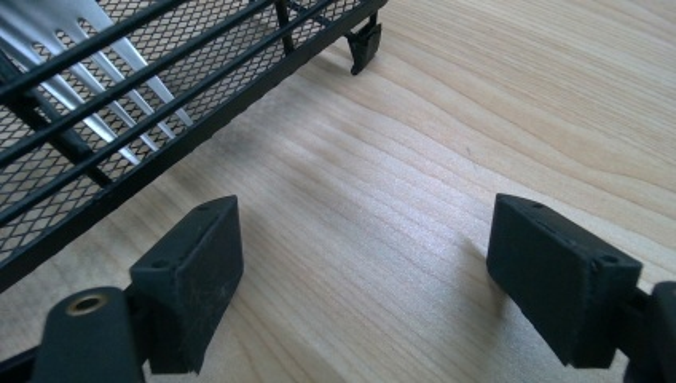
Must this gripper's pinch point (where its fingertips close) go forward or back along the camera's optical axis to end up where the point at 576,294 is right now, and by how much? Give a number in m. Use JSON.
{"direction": "back", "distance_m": 0.044}

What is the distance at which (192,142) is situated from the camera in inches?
4.88

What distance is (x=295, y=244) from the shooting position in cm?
14.1

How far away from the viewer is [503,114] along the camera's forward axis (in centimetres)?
16.6

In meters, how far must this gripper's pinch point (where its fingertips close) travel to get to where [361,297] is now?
0.036

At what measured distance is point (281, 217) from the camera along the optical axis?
5.79 inches

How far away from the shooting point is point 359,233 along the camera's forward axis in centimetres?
14.2

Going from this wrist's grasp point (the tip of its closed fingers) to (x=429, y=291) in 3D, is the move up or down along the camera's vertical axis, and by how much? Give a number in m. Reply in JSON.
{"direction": "down", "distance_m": 0.029}

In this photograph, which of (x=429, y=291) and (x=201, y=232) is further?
(x=429, y=291)

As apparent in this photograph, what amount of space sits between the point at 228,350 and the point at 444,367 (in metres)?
0.076

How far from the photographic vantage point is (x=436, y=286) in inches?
5.16

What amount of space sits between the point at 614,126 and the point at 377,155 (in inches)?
4.38

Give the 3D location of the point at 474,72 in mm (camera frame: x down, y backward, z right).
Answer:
(-62, -180, 72)

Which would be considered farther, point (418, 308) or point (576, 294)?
point (418, 308)

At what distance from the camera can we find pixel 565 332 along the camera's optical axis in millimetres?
72

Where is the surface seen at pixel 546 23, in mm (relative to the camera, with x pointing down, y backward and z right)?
(-96, -194, 118)

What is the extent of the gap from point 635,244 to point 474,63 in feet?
0.363

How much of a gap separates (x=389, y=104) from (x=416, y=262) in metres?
0.081

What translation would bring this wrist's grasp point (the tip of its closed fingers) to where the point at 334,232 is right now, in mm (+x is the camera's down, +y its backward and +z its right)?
(8, -30, -10)

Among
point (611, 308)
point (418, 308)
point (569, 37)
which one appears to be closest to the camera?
point (611, 308)

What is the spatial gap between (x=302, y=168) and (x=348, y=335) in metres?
0.074

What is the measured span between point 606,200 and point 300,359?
0.453ft

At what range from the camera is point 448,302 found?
5.05 inches

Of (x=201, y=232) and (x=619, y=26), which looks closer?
(x=201, y=232)

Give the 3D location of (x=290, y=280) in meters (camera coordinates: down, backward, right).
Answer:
(0.034, -0.134, -0.018)

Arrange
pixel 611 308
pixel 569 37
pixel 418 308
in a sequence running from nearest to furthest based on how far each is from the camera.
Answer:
pixel 611 308
pixel 418 308
pixel 569 37

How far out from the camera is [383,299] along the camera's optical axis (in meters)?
0.129
